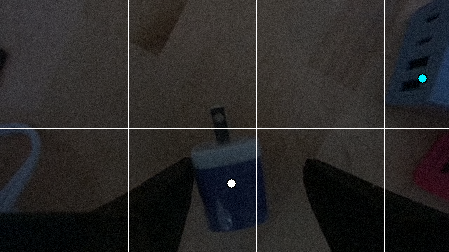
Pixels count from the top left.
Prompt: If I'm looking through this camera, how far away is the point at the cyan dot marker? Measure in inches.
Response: 3.6

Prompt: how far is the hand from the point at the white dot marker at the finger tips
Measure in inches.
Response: 0.8

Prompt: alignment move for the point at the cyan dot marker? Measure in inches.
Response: 2.8 right, 1.7 up

